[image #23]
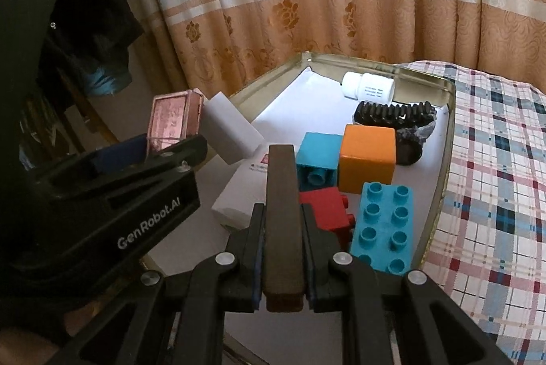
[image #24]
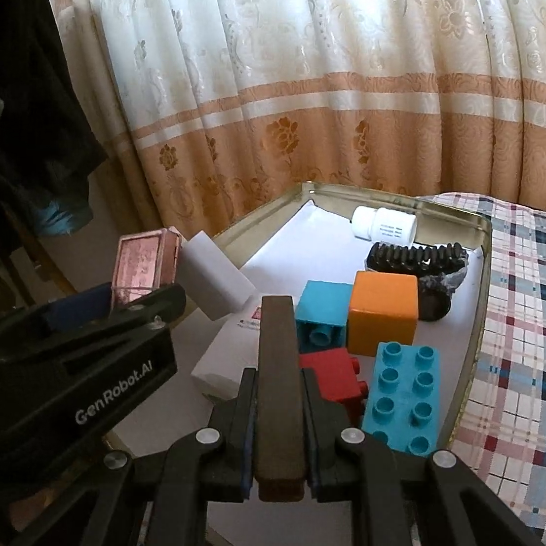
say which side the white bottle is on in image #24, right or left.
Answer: Right
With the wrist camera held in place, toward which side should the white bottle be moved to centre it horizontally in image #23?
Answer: Left
